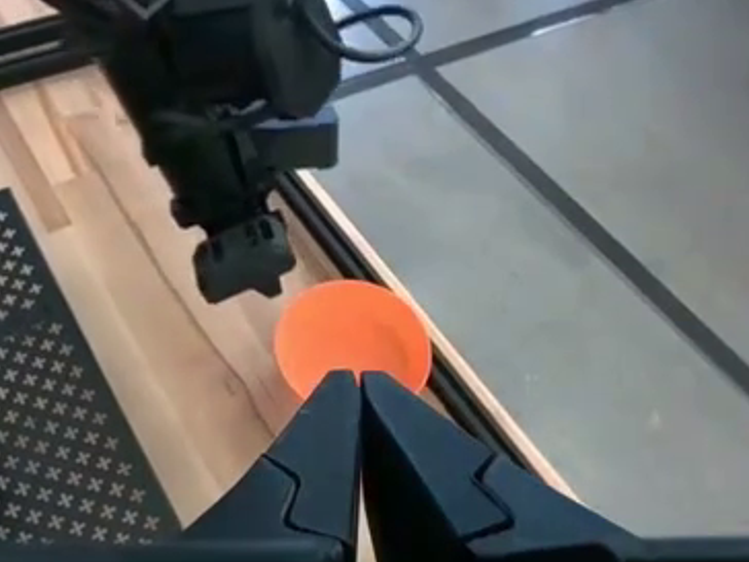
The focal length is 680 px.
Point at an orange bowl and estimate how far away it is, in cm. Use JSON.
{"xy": [354, 340], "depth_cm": 55.1}
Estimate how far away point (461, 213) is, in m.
1.799
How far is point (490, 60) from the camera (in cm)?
221.5
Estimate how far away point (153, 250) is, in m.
0.596
